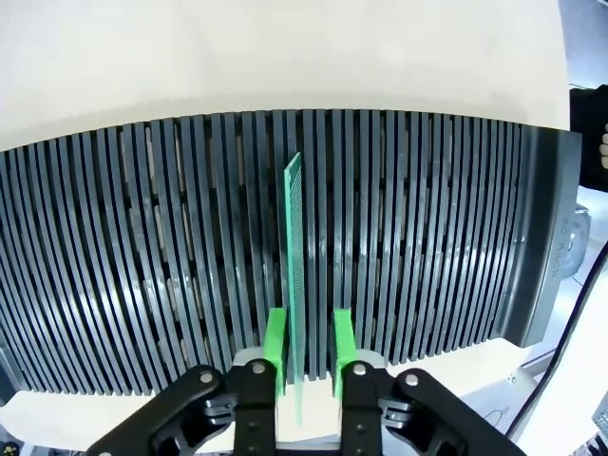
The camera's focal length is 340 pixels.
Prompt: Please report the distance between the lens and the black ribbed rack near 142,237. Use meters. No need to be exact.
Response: 0.17m

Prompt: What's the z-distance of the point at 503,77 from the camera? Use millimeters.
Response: 207mm

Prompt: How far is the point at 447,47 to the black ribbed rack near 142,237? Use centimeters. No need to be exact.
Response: 23cm

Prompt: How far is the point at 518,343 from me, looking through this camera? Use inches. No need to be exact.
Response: 9in

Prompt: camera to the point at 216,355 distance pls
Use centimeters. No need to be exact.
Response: 20cm

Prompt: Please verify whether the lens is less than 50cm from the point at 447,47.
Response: yes

